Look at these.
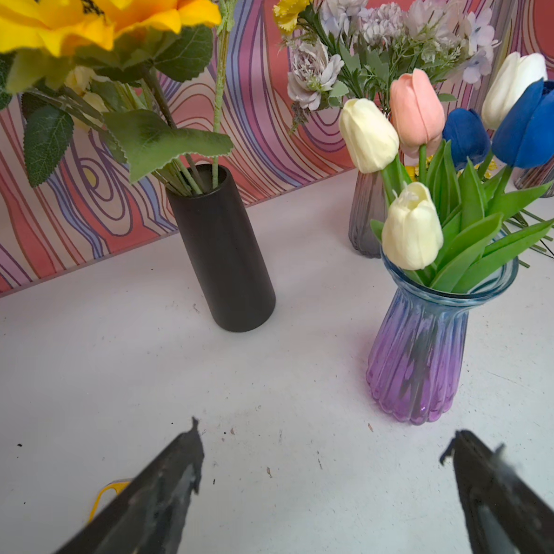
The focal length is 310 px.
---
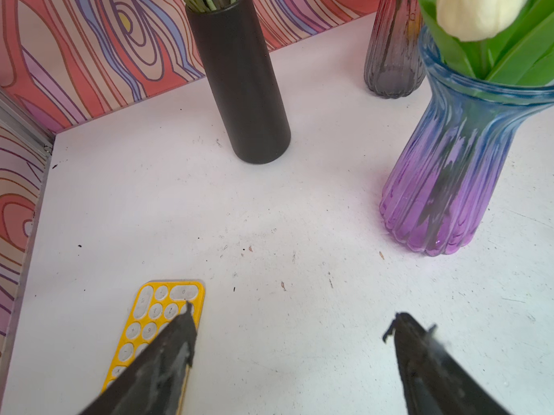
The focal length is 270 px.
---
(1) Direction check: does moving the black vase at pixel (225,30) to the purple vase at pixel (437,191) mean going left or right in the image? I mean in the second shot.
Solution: right
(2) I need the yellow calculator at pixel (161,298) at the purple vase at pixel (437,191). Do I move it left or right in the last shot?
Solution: right
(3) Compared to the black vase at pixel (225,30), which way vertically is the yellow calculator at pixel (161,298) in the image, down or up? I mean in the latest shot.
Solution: down
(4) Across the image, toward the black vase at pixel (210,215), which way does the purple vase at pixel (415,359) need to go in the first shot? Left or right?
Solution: left
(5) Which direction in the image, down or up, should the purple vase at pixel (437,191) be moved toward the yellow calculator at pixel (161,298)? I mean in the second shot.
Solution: down
